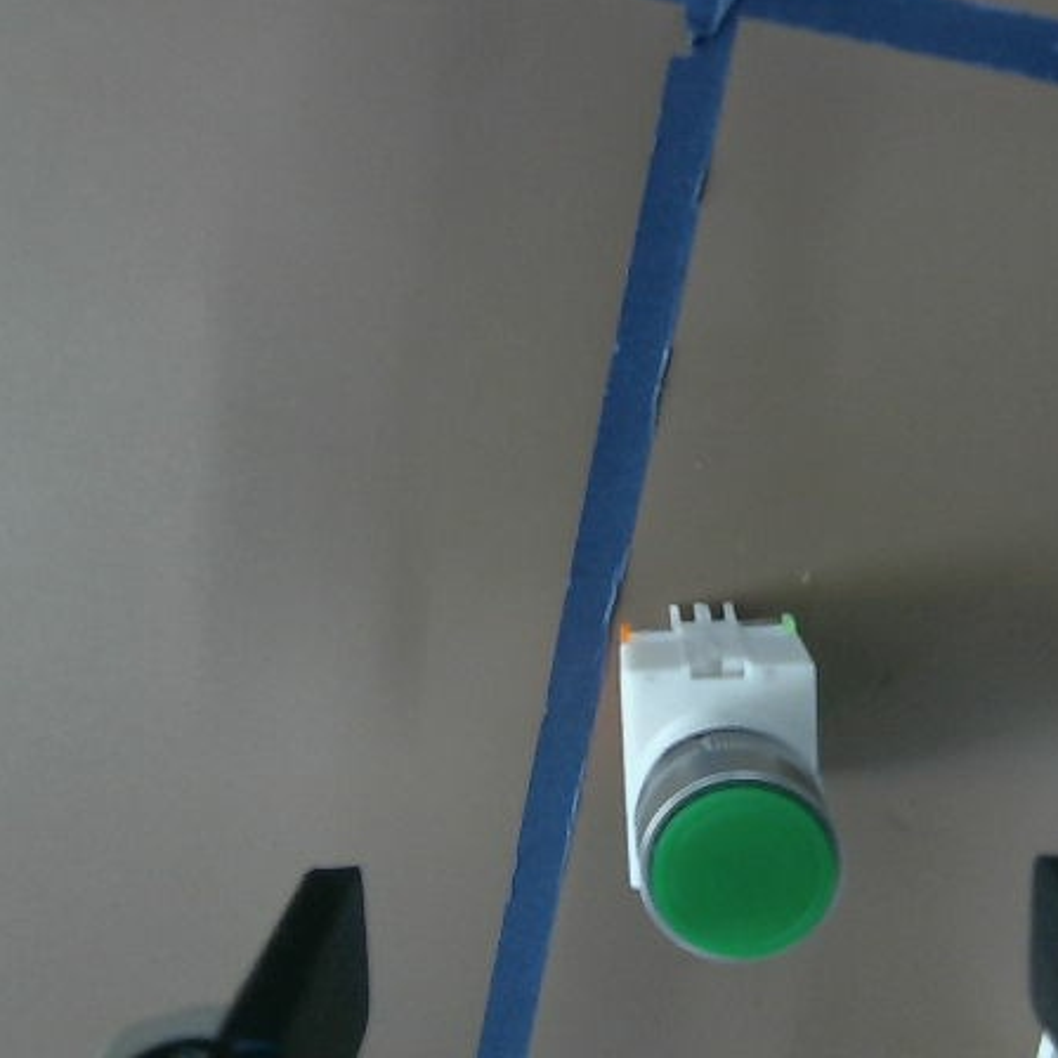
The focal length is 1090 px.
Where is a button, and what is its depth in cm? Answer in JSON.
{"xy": [726, 778], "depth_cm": 14.2}
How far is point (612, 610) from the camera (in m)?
0.199
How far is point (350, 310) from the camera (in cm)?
18.9
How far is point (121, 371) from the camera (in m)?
0.192
